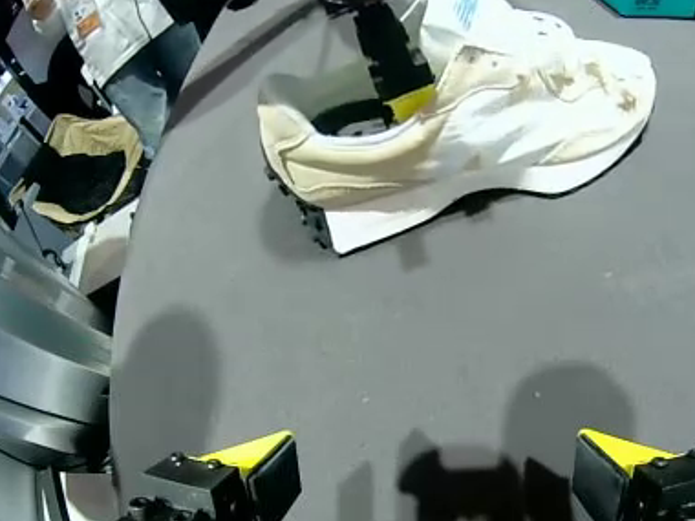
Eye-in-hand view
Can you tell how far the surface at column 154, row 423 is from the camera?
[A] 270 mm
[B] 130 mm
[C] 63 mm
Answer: [A]
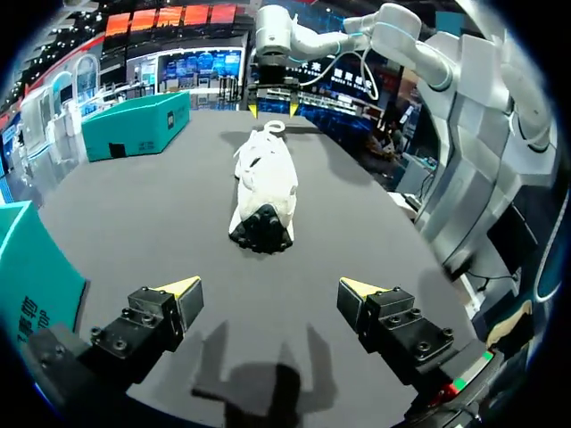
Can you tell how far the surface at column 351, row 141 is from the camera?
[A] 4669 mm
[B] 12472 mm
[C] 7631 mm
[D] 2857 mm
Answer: [D]
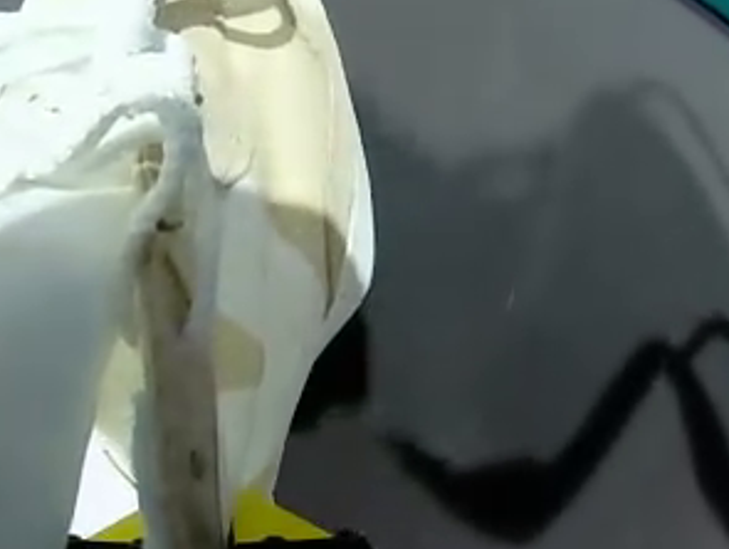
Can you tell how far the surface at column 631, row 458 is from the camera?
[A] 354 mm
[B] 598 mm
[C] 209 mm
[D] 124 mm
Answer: [C]
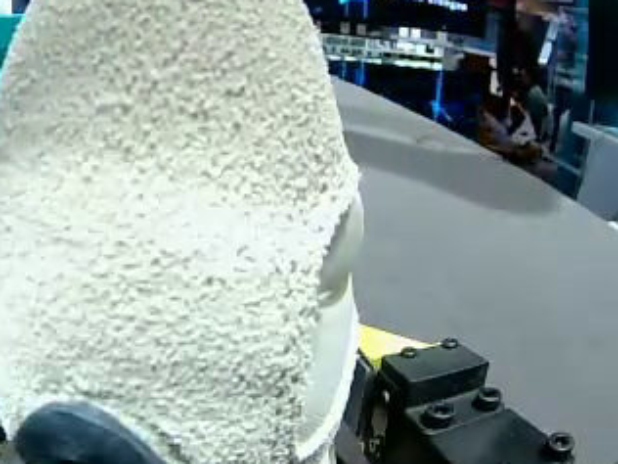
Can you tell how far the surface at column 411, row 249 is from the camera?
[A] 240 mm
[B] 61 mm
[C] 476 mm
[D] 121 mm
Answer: [A]
